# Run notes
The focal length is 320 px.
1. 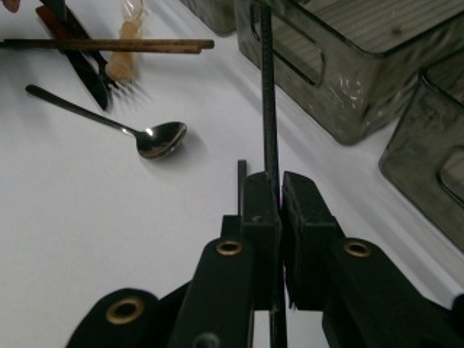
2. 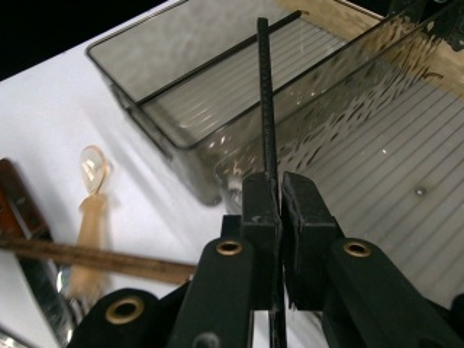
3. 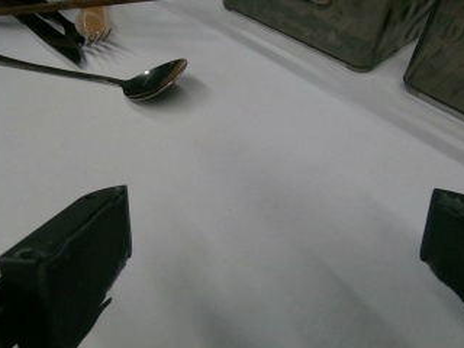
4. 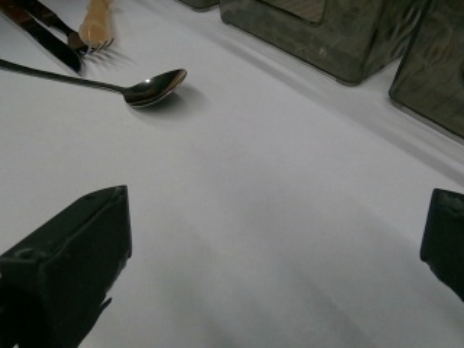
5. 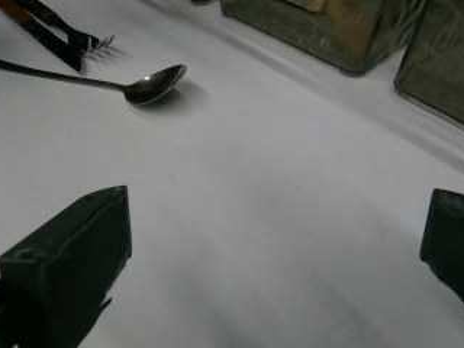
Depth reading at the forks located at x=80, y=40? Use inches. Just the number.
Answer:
10.3
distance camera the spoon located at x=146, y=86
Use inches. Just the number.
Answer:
8.0
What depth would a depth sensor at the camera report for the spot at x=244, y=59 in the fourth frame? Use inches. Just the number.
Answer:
9.6
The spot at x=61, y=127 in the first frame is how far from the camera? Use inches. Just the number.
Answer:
10.5
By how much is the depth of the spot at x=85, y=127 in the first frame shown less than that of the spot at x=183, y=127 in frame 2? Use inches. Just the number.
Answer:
1.6
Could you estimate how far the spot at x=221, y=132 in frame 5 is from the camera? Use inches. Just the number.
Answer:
7.3
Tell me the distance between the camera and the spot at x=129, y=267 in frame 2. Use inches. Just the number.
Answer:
7.8
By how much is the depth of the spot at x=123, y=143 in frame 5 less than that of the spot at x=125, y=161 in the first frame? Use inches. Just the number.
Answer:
2.0
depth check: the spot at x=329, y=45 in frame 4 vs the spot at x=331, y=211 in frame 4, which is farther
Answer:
spot at x=329, y=45 in frame 4
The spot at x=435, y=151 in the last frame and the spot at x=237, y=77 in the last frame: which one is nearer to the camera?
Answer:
spot at x=435, y=151 in the last frame
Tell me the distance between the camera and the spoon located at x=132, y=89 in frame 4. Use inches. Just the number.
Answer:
8.4
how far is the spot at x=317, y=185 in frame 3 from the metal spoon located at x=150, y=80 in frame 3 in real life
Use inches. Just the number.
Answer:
4.7
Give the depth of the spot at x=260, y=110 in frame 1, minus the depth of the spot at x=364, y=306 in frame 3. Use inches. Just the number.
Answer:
5.3
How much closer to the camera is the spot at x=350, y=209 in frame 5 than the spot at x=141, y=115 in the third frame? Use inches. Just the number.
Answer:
1.8
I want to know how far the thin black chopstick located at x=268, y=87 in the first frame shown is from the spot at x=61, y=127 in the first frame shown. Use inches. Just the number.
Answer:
8.1
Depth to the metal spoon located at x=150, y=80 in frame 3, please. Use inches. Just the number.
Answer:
7.7
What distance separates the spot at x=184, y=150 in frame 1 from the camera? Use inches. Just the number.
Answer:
9.3
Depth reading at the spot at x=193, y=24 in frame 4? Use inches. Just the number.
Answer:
11.3
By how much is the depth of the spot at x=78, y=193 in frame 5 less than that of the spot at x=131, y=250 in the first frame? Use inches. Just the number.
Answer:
1.3
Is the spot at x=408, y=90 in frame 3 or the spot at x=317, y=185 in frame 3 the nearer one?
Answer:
spot at x=317, y=185 in frame 3
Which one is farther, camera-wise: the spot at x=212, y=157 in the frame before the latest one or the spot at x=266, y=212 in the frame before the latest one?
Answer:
spot at x=212, y=157 in the frame before the latest one
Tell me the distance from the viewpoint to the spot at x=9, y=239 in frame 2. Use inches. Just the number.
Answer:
9.5
